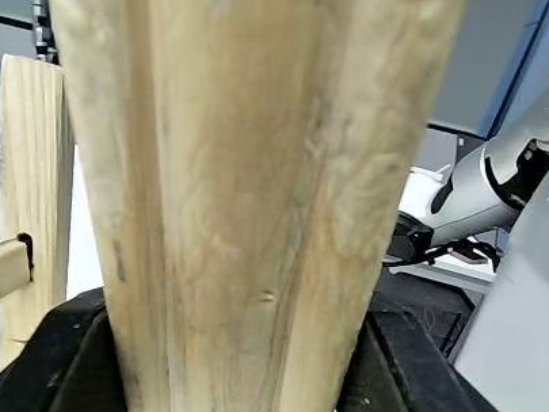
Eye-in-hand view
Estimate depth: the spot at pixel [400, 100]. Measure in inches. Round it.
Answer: approximately 2 inches
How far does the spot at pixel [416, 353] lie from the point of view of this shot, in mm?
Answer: approximately 65 millimeters
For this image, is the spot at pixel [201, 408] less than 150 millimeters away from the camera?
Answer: yes
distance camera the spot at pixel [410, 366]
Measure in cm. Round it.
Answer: approximately 6 centimeters
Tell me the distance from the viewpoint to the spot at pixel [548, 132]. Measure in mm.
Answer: approximately 302 millimeters
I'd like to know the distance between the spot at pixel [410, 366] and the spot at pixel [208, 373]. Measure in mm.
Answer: approximately 33 millimeters
